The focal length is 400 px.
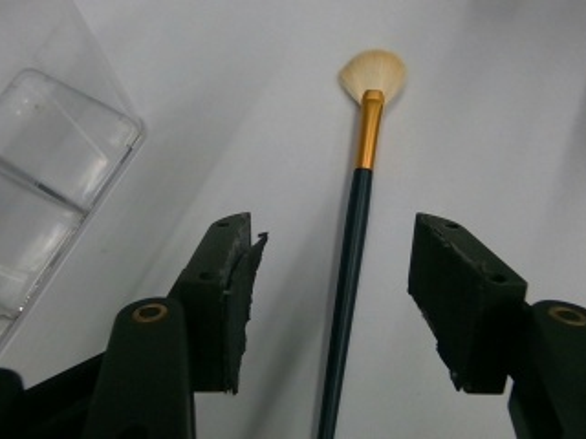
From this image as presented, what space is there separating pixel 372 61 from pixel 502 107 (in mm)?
63

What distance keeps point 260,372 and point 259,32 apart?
5.60 inches

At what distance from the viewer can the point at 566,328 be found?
0.207 feet

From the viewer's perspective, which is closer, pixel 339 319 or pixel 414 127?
pixel 339 319

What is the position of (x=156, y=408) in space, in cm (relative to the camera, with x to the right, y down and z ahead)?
(-1.7, 2.3, 4.9)

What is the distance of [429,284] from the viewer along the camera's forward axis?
0.298 feet

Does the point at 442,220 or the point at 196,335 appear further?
the point at 442,220

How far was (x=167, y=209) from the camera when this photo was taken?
15.4 cm

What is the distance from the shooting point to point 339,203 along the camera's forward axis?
0.159 meters

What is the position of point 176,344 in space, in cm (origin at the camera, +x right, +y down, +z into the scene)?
(-1.8, 1.9, 6.0)

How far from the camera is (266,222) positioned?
15.5cm

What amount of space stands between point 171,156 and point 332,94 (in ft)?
0.238

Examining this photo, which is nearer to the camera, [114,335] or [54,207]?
[114,335]

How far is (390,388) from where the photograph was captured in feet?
0.469

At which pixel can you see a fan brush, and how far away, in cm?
(359,227), 15.1 cm

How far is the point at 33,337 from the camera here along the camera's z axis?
0.139 m

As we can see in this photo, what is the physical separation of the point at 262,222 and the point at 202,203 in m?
0.025

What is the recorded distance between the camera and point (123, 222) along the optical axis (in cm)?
15.1
